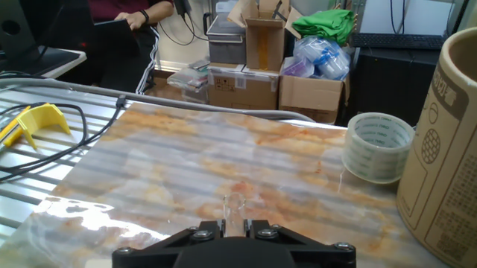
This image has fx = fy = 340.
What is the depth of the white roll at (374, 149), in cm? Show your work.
Physical size ≈ 10.9 cm
Edges: (365, 180), (385, 114)
Size in the image = √((385 - 365)² + (180 - 114)²) = 69 px
Distance = focal length · physical size / size in the image = 340 · 10.9 / 69 = 53.7 cm
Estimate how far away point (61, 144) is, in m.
0.569
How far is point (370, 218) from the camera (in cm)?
44.2
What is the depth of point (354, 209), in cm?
45.3
